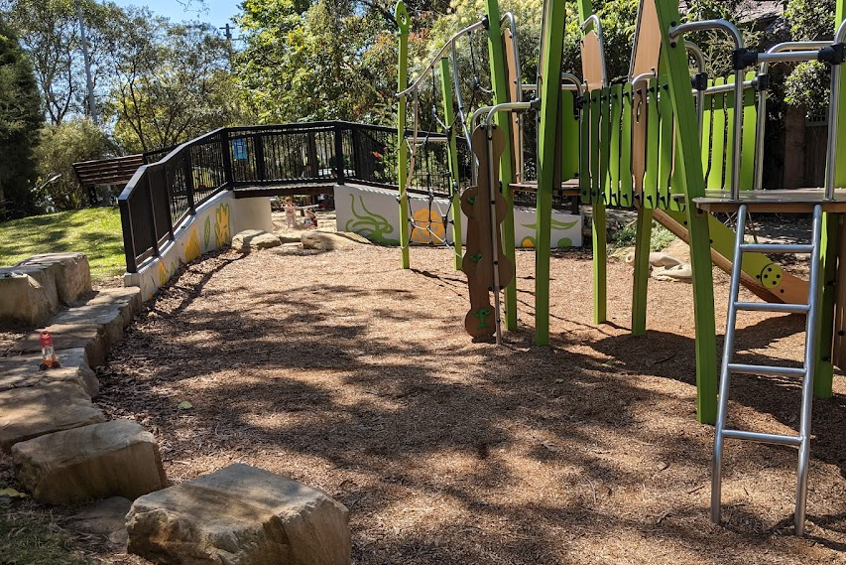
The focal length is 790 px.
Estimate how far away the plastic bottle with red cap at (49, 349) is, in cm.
482.0
